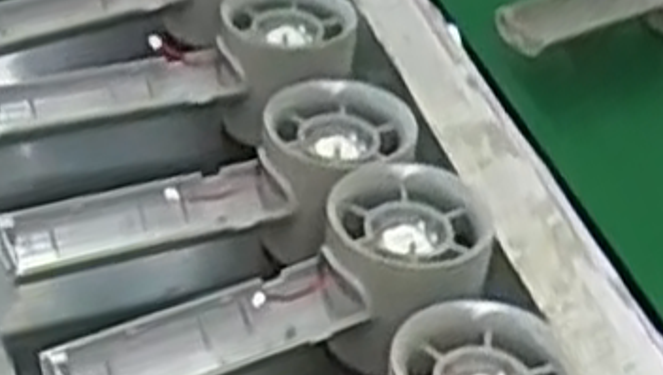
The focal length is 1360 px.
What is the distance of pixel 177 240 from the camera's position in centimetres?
49.3

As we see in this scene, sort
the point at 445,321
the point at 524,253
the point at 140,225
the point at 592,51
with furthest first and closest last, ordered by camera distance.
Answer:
the point at 592,51, the point at 524,253, the point at 140,225, the point at 445,321

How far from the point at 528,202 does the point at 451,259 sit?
11.7 cm

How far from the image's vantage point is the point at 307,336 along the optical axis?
1.483ft

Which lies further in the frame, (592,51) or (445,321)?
(592,51)

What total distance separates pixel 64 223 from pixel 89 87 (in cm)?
8.0

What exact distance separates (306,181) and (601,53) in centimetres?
31.3

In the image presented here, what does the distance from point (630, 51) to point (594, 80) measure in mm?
25

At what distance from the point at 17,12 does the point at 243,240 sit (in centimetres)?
17.0

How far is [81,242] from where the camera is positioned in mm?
483

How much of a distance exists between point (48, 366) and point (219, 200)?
96 millimetres

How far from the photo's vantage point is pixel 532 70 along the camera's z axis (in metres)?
0.740

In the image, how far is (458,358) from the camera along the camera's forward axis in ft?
1.391

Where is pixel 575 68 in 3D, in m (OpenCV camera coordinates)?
(0.134, -0.065, 0.753)

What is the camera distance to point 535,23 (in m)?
0.638

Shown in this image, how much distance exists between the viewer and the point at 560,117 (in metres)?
0.769

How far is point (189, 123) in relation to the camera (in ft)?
1.866

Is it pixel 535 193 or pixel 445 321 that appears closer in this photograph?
pixel 445 321

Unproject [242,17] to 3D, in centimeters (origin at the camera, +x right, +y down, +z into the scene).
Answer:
(-3.8, -7.2, 57.1)

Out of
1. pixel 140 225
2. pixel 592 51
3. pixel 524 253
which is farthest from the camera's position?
pixel 592 51

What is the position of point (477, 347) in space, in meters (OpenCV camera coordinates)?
(0.045, 0.049, 0.427)

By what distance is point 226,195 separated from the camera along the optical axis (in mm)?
497

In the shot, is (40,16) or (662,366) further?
(40,16)
